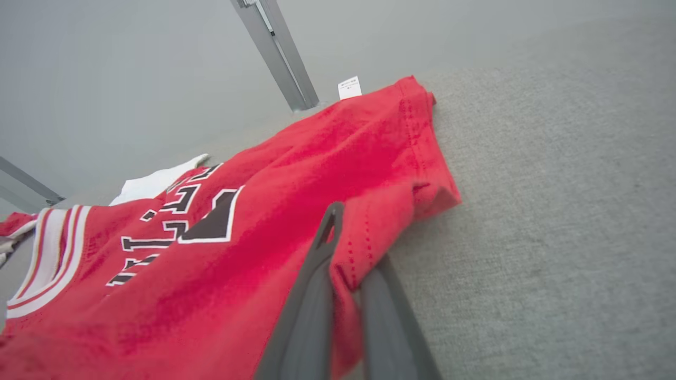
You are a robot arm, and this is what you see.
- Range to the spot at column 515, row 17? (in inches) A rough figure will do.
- Looks like 19 in.
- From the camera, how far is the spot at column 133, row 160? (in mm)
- The depth is 769 mm.
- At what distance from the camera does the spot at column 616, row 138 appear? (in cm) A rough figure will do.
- 15 cm.
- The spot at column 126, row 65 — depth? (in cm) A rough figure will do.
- Somewhere near 57 cm.
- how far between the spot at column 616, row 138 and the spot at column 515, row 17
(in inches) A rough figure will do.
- Estimated: 19 in.
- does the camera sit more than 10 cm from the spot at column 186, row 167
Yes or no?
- yes
